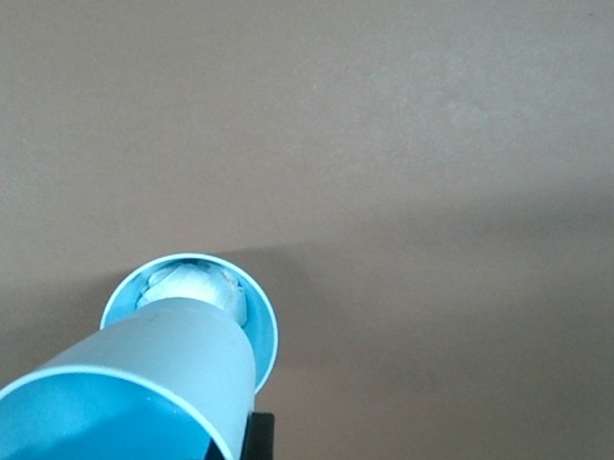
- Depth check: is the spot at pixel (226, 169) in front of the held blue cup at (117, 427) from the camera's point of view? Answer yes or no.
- no
